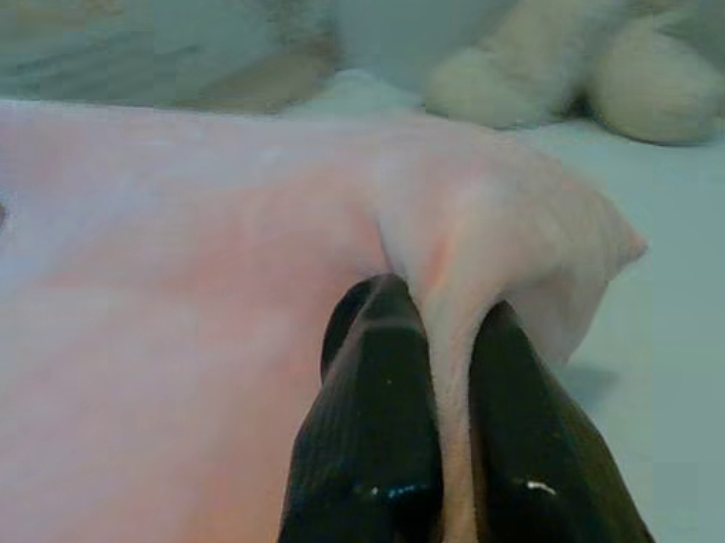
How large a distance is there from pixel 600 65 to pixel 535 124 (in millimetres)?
125

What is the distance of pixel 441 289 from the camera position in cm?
7.8

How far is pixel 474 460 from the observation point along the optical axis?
6.4 cm

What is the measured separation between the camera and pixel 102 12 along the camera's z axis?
0.710 metres

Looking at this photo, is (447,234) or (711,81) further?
(711,81)

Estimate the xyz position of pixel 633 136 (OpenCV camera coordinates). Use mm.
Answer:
(401, -200, 841)

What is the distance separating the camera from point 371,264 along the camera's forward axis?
0.111 m

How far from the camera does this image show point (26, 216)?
147mm

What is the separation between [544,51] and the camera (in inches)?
33.68

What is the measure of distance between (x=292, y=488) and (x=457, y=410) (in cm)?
2.0

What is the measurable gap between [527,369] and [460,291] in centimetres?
1.5

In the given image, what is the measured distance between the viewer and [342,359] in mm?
70

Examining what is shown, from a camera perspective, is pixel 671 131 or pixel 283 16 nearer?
pixel 671 131

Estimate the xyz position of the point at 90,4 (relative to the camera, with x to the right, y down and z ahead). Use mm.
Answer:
(-327, -320, 692)

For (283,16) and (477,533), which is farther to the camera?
(283,16)

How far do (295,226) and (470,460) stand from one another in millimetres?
70

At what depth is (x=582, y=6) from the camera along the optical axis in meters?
0.824

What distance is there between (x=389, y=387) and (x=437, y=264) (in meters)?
0.025

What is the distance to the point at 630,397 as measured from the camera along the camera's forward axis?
16.68 inches

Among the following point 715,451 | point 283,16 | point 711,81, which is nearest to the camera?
point 715,451

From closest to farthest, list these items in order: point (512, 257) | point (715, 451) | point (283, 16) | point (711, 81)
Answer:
point (512, 257) → point (715, 451) → point (711, 81) → point (283, 16)

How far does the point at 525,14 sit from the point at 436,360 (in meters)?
0.928

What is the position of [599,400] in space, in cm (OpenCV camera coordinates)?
(17.3, 9.5, 42.3)
